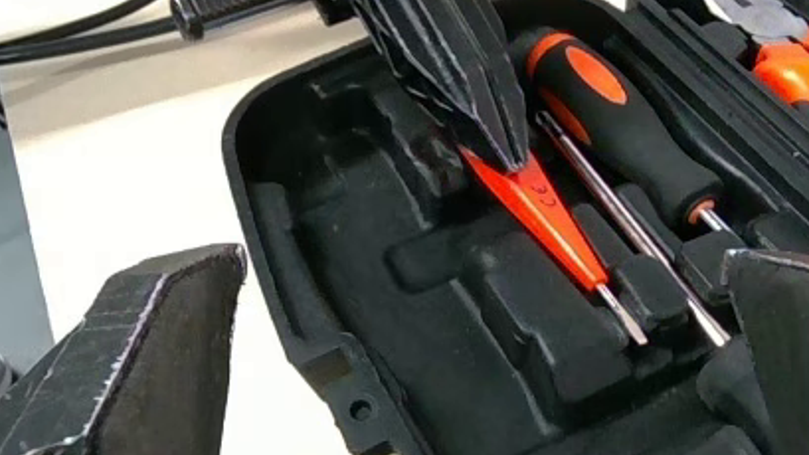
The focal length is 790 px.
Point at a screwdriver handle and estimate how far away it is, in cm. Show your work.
Location: (590, 97)
Opposite edges: (596, 151), (645, 102)
Span in pixels = √((645 - 596)² + (151 - 102)²) = 69 px
Actual span ≈ 2.1 cm
Depth = focal length × actual span / span in pixels = 790 × 2.1 / 69 = 24.0 cm
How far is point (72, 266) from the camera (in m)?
0.246
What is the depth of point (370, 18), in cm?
23.8
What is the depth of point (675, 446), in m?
0.182
